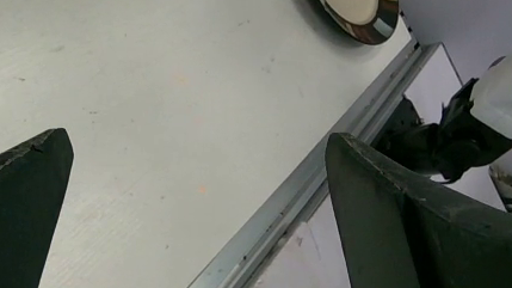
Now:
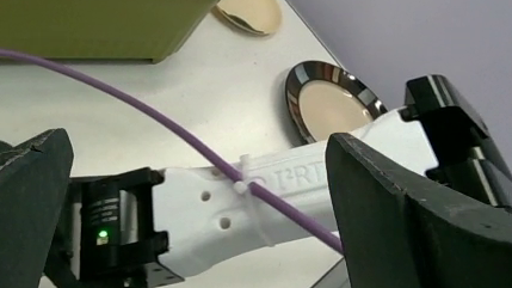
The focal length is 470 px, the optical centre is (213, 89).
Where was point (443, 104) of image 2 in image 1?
moved
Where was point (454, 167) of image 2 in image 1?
moved
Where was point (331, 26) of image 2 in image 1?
out of view
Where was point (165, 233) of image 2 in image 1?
moved
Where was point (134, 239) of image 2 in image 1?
moved
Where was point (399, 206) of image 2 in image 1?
on the gripper
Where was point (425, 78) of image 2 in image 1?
moved
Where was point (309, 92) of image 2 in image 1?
out of view
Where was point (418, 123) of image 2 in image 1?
moved
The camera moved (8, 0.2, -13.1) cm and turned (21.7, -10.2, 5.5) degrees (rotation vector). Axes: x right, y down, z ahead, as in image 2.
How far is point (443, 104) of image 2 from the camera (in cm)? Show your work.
Match in image 1: it moved, so can't triangulate
Depth by eye ≈ 28.6 cm
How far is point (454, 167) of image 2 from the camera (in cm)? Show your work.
Match in image 1: it moved, so can't triangulate
Depth by eye ≈ 26.2 cm
